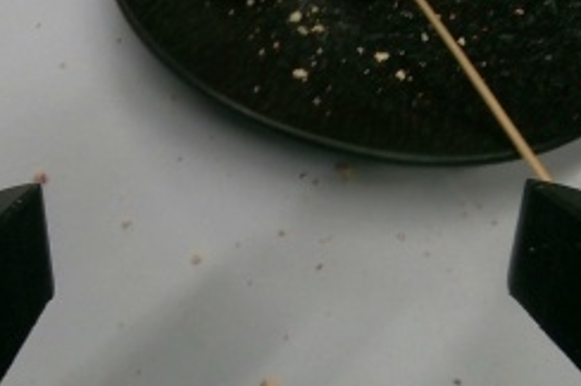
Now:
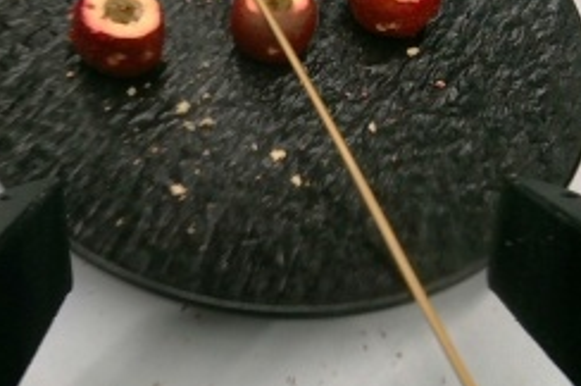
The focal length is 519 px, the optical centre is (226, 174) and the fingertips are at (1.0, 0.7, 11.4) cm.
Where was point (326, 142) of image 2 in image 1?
[423, 50]
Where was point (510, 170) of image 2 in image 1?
out of view
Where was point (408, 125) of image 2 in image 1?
[493, 41]
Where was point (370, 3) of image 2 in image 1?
out of view
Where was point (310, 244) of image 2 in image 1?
[419, 117]
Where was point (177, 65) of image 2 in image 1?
out of view
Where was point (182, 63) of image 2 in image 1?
out of view
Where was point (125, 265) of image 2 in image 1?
[266, 114]
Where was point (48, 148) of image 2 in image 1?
[187, 32]
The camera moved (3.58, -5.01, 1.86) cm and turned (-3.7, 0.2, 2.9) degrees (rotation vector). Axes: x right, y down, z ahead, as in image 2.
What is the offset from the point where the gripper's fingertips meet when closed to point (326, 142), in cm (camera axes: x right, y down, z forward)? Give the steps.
Match in image 1: (423, 50)
Lens distortion: small
Corrected for the turn = (423, 50) rotated by (3.7, -0.2, -2.9) degrees = (417, 4)
Parallax in y = 4 - 142 = -138 px
Pixels from centre = 4 - 174 = -170 px
Depth = (focal length * move down - pixels from centre * move ahead) / parallax = (519 * (-5.01) - (-170) * 1.86) / (-138) = (-2600.19 - (-316.2)) / (-138) = -2283.99 / (-138) = 16.6 cm
Right of the camera = (x - centre x) * depth / focal length = (326 - 226) * 16.6 / 519 = 3.2 cm
Down from the camera = (y - centre y) * depth / focal length = (142 - 174) * 16.6 / 519 = -1.0 cm
Offset = (right, down, depth) - fingertips = (3.2, -1.0, 16.6) - (1.0, 0.7, 11.4) = (2.2, -1.7, 5.2) cm
If I closed now, would that point be between the fingertips? no
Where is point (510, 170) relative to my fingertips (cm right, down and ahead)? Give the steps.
Match in image 1: out of view, so can't triangulate
Estimated depth ~ 15.2 cm
Right of the camera = (x - centre x) * depth / focal length = (510 - 226) * 15.2 / 519 = 8.3 cm
Down from the camera = (y - centre y) * depth / focal length = (170 - 174) * 15.2 / 519 = -0.1 cm
Offset = (right, down, depth) - fingertips = (8.3, -0.1, 15.2) - (1.0, 0.7, 11.4) = (7.3, -0.8, 3.8) cm
If I closed now, would that point be between the fingertips? no
